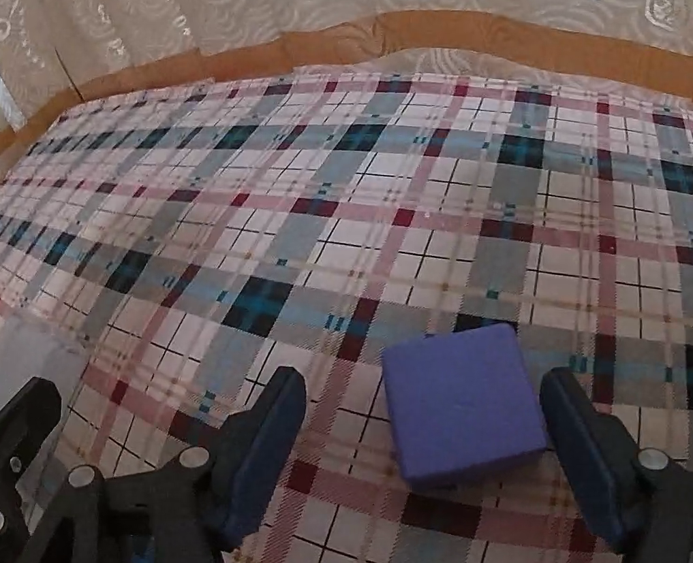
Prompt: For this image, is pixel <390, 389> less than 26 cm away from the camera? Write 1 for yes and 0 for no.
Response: 1

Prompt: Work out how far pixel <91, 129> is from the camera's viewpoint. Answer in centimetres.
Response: 33.4 cm.

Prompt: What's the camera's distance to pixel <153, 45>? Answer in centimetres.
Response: 30.9 cm.

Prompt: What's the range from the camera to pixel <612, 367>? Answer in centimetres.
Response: 11.3 cm.

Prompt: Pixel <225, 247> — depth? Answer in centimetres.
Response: 18.4 cm.

